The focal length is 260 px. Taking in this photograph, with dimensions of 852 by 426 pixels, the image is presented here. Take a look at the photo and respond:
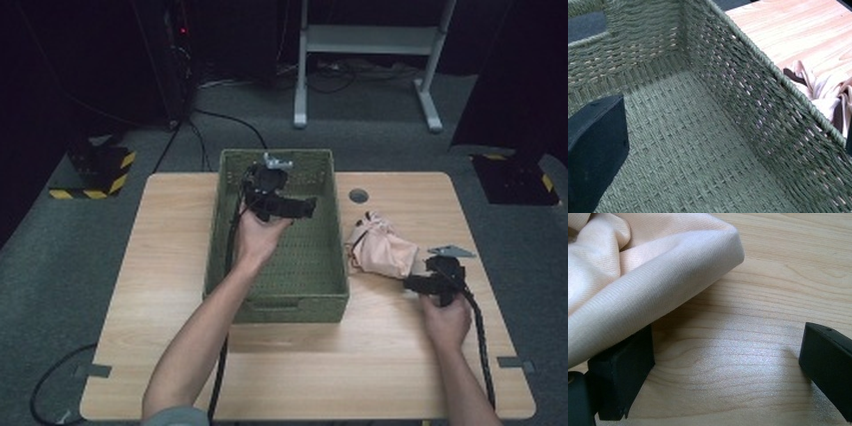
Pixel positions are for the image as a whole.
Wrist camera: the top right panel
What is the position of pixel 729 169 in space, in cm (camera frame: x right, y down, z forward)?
(2.1, 6.7, 27.5)

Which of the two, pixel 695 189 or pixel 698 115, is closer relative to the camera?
pixel 695 189

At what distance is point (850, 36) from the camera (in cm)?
42.9

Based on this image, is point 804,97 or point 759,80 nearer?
point 804,97

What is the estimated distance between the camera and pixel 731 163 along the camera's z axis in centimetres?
27.9

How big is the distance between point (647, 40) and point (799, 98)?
203 millimetres

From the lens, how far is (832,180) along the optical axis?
199mm

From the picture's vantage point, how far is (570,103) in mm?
299

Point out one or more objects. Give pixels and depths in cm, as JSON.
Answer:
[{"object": "cloth", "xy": [832, 92], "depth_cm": 26.7}, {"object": "basket", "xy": [710, 61], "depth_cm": 29.5}]

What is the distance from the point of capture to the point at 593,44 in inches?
10.85

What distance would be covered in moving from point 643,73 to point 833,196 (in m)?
0.251

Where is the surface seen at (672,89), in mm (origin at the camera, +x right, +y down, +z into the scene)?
(-47, -22, 323)

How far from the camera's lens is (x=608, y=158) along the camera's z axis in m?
0.083

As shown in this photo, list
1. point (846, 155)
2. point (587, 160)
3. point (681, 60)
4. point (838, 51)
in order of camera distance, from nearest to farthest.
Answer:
1. point (587, 160)
2. point (846, 155)
3. point (681, 60)
4. point (838, 51)

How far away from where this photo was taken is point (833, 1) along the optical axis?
18.82 inches

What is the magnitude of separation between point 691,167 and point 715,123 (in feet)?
0.194

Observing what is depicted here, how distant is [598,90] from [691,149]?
0.137m

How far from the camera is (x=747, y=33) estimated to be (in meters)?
0.406
